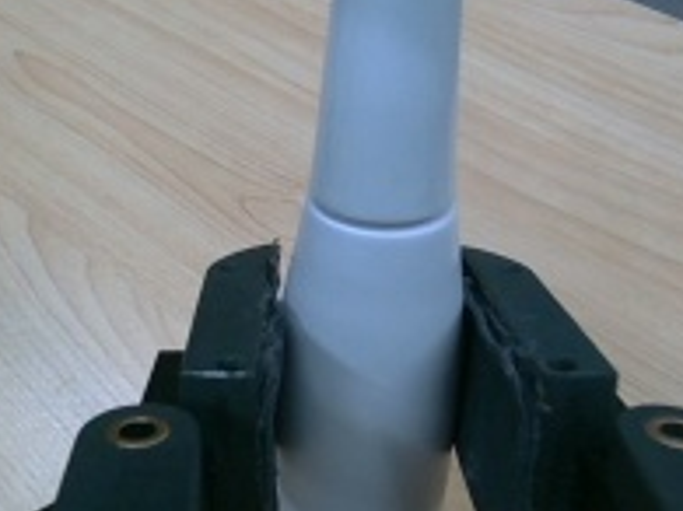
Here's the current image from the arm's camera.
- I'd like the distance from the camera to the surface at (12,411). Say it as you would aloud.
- nine inches
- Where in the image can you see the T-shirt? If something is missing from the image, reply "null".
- null
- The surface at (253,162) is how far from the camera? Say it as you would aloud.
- eleven inches
